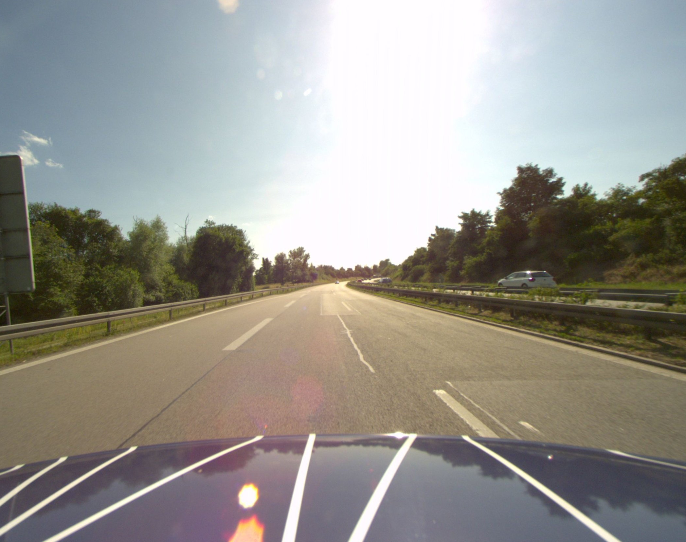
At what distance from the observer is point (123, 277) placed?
91.6 ft

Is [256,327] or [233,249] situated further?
[233,249]

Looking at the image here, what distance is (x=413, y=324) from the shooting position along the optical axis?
11012 millimetres

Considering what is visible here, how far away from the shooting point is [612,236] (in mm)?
30838

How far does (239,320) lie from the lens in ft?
42.0

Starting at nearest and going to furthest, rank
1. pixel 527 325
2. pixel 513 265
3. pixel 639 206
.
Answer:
pixel 527 325 < pixel 639 206 < pixel 513 265

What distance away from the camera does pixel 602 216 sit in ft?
129

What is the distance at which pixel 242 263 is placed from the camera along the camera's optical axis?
5854 centimetres

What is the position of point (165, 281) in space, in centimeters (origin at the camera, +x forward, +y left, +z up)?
(3787, 2411, -150)

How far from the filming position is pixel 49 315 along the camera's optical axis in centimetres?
2170

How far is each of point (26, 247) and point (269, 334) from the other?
7079 millimetres

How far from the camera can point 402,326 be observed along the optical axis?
10623mm

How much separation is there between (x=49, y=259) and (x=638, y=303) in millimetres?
30980

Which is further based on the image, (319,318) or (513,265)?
(513,265)

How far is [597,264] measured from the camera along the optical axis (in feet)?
98.1

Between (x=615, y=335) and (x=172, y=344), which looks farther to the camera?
(x=172, y=344)

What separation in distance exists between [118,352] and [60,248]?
23586 mm

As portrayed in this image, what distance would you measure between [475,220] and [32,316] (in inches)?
2505

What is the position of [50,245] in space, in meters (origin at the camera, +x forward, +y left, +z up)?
(21.80, 23.65, 2.10)

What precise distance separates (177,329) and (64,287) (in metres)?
20.6

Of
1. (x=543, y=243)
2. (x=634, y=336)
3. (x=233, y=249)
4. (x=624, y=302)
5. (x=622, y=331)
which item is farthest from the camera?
(x=233, y=249)

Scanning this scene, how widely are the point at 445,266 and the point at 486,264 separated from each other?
15359mm

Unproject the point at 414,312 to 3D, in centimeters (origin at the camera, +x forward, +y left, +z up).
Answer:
(1494, -340, -208)
